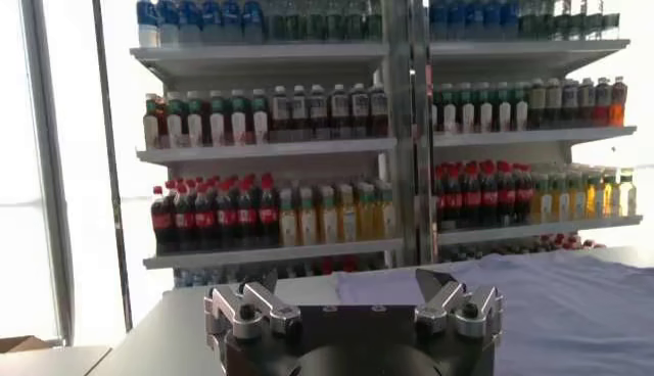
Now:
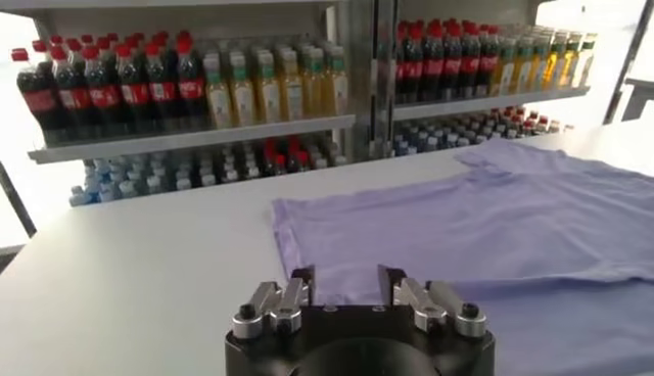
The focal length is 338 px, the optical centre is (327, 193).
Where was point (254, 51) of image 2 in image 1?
[319, 187]
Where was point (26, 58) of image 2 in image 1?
[160, 192]
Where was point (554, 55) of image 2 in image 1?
[591, 187]
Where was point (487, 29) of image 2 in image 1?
[519, 166]
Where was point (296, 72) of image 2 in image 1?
[352, 202]
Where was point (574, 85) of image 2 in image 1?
[623, 214]
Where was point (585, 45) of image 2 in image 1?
[623, 178]
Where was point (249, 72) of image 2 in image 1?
[314, 202]
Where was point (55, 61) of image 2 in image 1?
[178, 194]
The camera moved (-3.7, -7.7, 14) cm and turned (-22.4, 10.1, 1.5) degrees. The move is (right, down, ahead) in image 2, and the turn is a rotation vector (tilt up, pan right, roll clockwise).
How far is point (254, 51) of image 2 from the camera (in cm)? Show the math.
Match in image 1: (319, 187)
Lens distortion: small
Corrected for the turn = (319, 187) rotated by (22.4, -10.1, -1.5) degrees = (252, 46)
Shift in y = 46 - 51 = -5 px, too small to triangulate
Estimated depth: about 99.6 cm
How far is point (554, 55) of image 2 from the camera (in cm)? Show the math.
Match in image 1: (591, 187)
Lens distortion: small
Corrected for the turn = (591, 187) rotated by (22.4, -10.1, -1.5) degrees = (521, 49)
Shift in x = 521 - 554 = -33 px
Pixels from centre = 521 - 327 = 194 px
Depth = (focal length * move right - pixels from centre * move ahead) / shift = (338 * (-3.7) - 194 * 14) / (-33) = (-1250.6 - 2716) / (-33) = -3966.6 / (-33) = 120.2 cm
